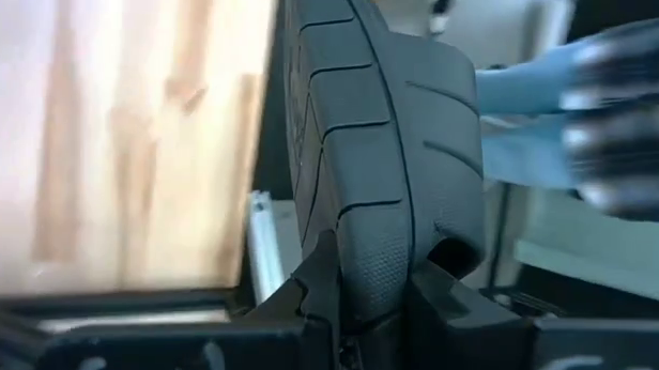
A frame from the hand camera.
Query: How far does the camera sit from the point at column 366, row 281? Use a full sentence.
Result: Relative to the camera, the point at column 366, row 281 sits at a depth of 8.0cm.
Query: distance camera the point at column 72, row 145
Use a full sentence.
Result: Measured from the camera, the point at column 72, row 145 is 30.6cm away.
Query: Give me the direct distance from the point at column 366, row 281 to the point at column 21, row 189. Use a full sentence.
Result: The straight-line distance between the point at column 366, row 281 and the point at column 21, row 189 is 34.5cm.
